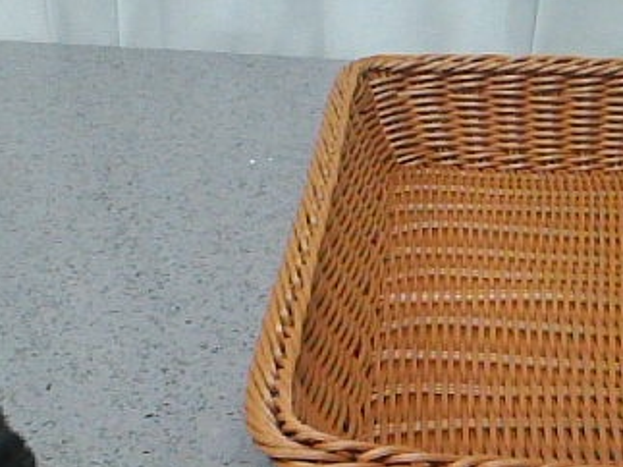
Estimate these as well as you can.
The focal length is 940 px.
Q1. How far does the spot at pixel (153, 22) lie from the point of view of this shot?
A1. About 29.3 in.

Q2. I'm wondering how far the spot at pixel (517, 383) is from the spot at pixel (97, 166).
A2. Just about 12.3 in.

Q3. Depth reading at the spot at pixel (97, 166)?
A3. Maybe 23.2 in.

